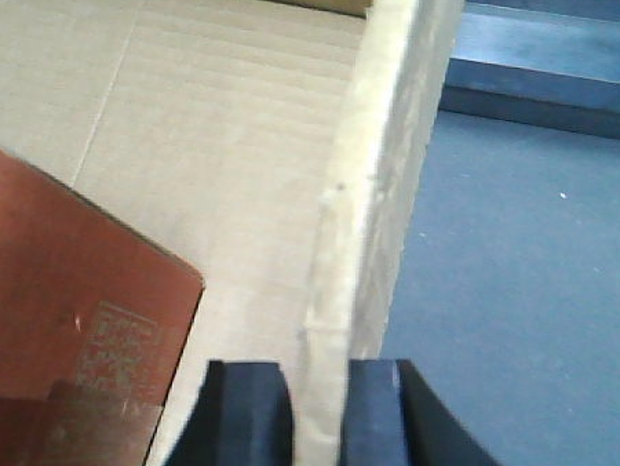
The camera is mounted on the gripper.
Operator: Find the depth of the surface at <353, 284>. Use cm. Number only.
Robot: 9.4
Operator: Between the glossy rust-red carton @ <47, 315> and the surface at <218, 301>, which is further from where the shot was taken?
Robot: surface at <218, 301>
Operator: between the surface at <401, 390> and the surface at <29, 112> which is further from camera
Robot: surface at <29, 112>
